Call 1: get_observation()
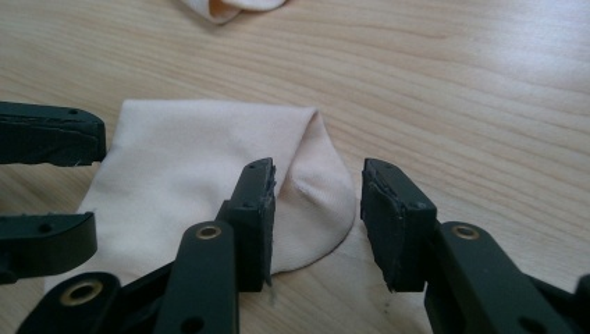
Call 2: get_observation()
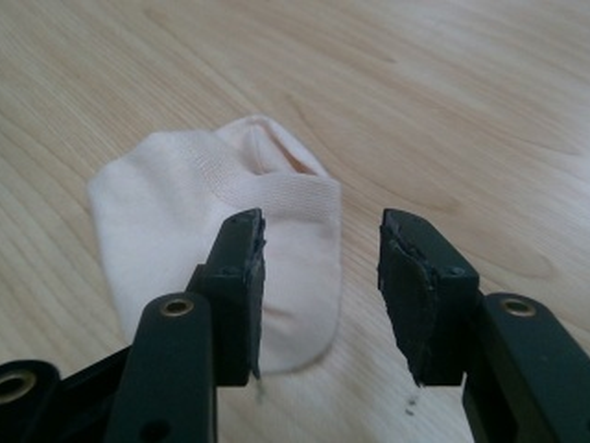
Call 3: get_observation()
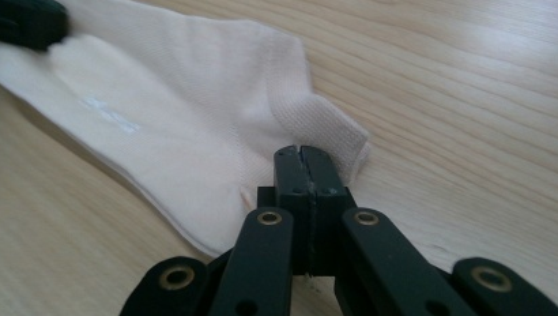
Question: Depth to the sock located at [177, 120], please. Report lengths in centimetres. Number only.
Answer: 12.2

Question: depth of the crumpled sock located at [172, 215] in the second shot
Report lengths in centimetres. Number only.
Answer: 14.3

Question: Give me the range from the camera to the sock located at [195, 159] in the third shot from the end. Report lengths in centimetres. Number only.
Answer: 11.6

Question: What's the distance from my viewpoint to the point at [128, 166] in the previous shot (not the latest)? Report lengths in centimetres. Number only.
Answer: 14.8

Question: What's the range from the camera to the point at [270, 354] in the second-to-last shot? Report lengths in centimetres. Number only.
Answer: 13.2

